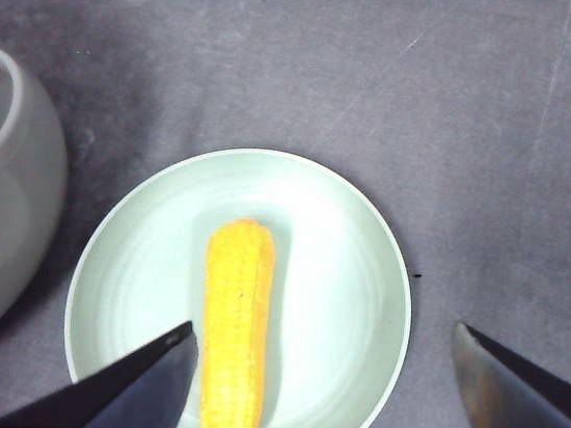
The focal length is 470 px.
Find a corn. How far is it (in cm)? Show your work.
Pixel: (237, 337)
Edges: (202, 341), (265, 344)
Size in pixels = sqrt((265 - 202)**2 + (344 - 341)**2) = 63 px
Real size ~ 3.6 cm
Depth = focal length * real size / size in pixels = 470 * 3.6 / 63 = 26.9 cm
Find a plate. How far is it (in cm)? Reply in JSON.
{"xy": [347, 305], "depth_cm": 29.7}
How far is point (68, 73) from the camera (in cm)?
35.4
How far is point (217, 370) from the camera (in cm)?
25.0
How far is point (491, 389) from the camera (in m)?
0.11
